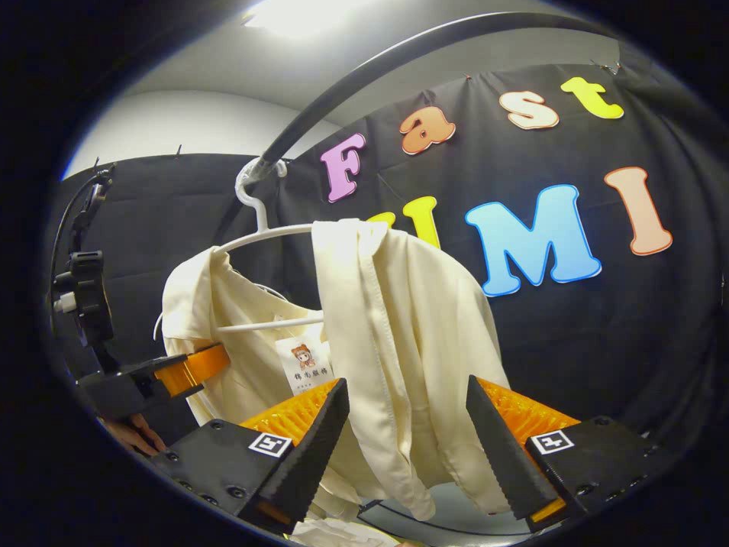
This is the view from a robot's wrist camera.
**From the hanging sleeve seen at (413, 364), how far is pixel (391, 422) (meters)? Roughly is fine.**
0.06

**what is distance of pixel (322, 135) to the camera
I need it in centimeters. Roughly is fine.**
211

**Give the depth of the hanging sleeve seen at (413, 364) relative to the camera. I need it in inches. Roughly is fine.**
8

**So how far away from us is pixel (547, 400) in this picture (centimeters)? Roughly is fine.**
52

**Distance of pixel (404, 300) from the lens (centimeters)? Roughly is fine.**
20

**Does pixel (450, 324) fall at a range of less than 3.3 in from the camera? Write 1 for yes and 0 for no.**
0

